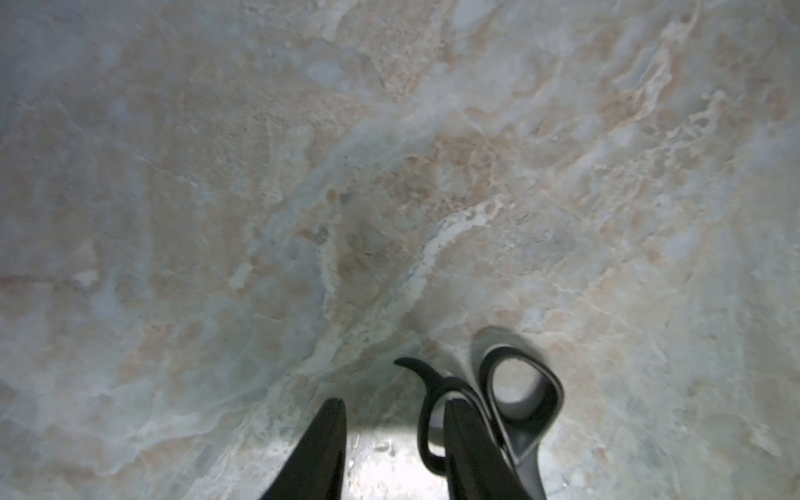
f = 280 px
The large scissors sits 3.5 centimeters from the gripper's fingertips.
